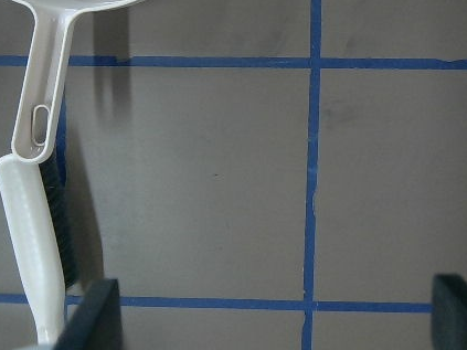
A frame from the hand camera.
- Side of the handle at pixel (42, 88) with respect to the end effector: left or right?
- Left.
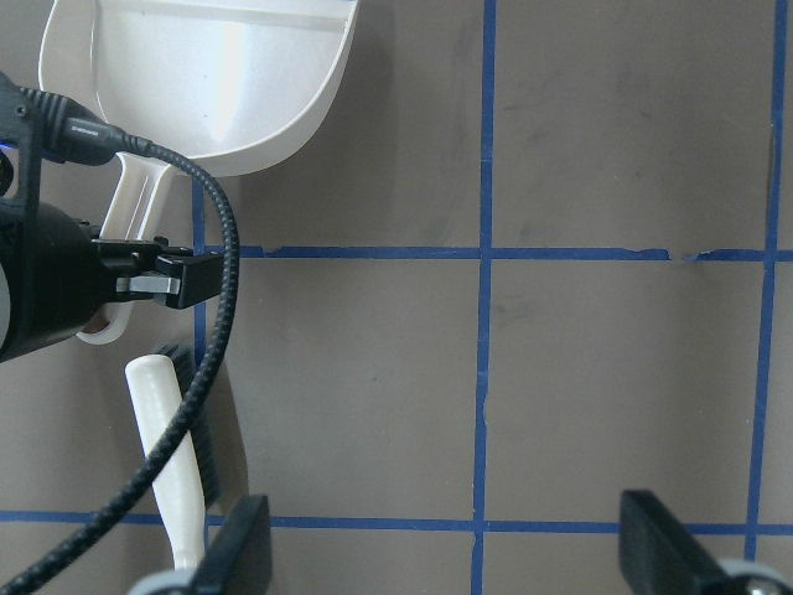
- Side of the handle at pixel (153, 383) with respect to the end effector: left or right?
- Left.
